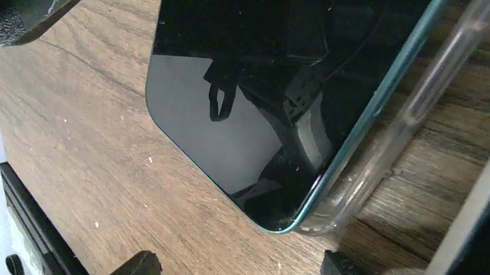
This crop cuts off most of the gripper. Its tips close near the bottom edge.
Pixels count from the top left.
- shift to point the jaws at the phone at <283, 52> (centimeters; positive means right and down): [1.0, -6.1]
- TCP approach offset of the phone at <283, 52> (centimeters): 1.0
